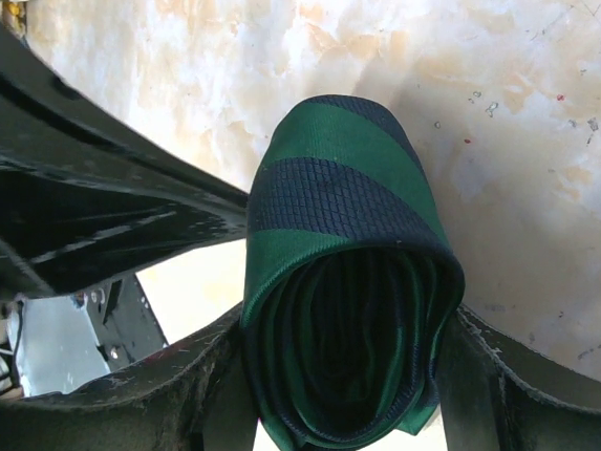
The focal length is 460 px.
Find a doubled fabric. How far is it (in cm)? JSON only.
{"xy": [352, 290], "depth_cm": 12.1}
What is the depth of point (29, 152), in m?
0.123
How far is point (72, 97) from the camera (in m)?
0.142
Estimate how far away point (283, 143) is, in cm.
12.2
